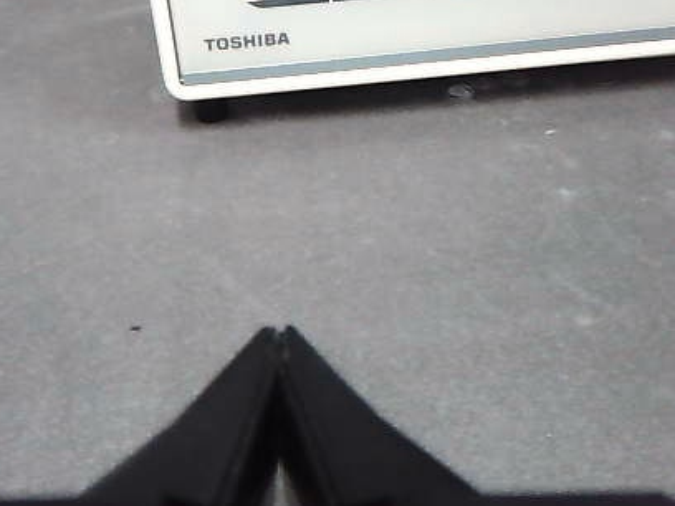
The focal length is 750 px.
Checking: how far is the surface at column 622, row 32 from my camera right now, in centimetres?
~38.6 centimetres
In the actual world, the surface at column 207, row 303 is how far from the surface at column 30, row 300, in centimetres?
~7.3 centimetres
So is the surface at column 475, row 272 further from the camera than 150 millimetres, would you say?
yes
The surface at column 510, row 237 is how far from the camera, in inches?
~12.8 inches
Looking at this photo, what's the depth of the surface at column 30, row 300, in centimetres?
~29.8 centimetres
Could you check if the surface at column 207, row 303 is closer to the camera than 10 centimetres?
no
